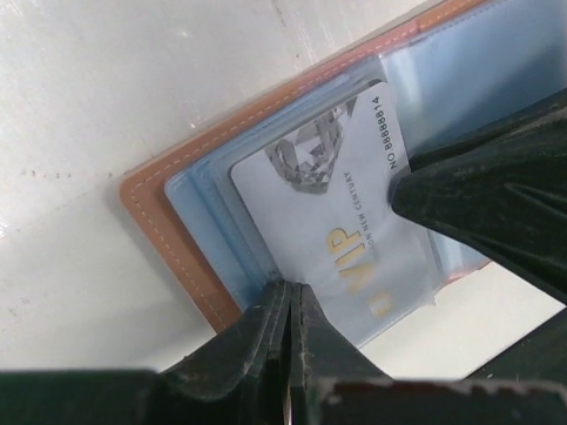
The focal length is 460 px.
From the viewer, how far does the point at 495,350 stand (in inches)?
8.68

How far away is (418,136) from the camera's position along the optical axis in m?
0.147

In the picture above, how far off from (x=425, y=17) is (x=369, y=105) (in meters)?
0.035

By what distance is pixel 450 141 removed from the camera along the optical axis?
0.481 ft

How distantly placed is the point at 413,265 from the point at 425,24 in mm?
80

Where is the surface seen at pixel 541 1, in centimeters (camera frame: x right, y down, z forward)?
(8.4, -6.8, 14.6)

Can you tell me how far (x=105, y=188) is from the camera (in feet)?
0.425

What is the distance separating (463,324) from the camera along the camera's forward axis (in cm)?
20.4

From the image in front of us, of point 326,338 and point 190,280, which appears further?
point 190,280

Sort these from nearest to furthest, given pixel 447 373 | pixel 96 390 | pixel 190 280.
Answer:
pixel 96 390
pixel 190 280
pixel 447 373

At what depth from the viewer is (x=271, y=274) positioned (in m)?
0.145

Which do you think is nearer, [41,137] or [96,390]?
[96,390]

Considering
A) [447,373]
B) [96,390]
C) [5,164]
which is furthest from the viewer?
[447,373]

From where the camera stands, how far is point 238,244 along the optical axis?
5.45 inches

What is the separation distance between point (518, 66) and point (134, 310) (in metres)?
0.150

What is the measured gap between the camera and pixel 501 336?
218 millimetres

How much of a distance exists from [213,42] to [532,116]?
0.094 metres

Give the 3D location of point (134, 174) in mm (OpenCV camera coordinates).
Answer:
(-41, -11, 128)

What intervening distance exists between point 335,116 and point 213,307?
0.233 ft

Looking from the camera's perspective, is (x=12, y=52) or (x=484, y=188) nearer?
(x=12, y=52)

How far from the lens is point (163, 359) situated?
6.17 inches

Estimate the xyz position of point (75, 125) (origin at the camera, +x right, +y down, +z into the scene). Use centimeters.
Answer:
(-5.4, -2.3, 12.1)

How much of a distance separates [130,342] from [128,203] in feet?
0.163
